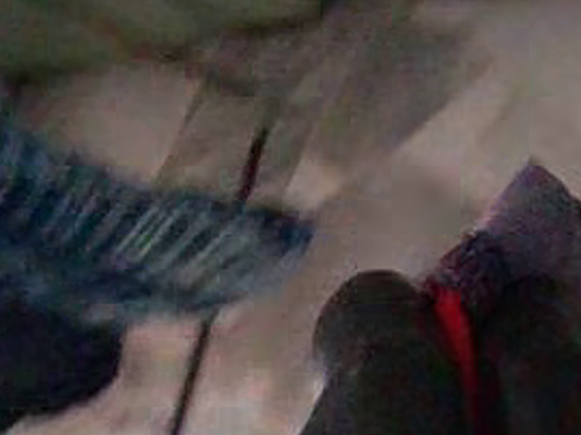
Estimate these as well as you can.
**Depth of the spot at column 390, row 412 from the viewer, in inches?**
2.6 inches.

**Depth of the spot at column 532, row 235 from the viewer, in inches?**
3.6 inches.

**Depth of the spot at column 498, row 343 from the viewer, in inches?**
3.0 inches.

